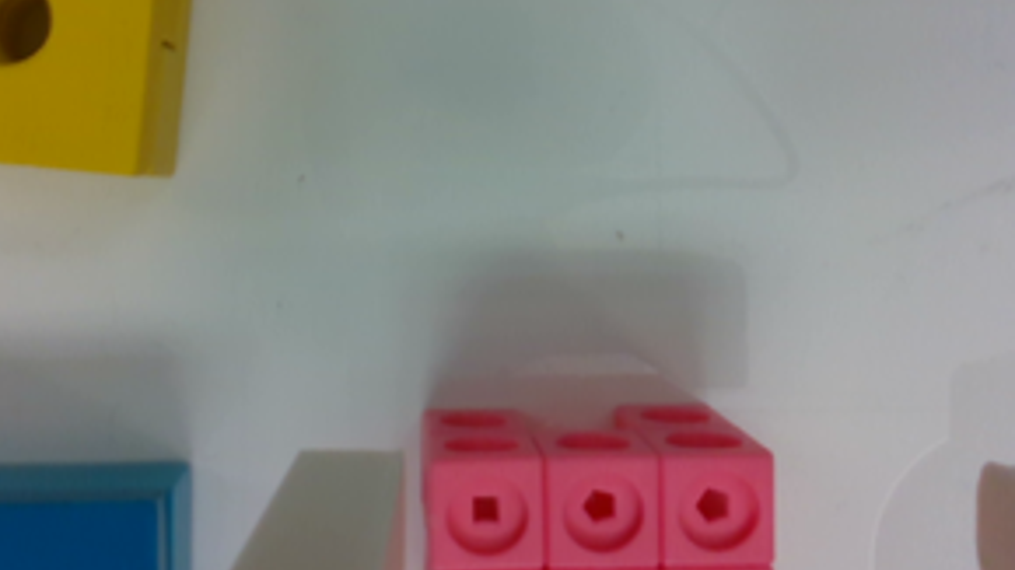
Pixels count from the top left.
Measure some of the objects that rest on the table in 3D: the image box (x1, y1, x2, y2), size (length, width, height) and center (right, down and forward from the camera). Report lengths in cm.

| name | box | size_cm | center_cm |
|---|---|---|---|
| pink linking cube block | [616, 406, 774, 567] | [2.0, 1.9, 3.9] | [3.1, 3.3, 19.9] |
| pink linking cube block | [536, 430, 662, 570] | [1.9, 1.8, 4.0] | [1.4, 3.4, 19.7] |

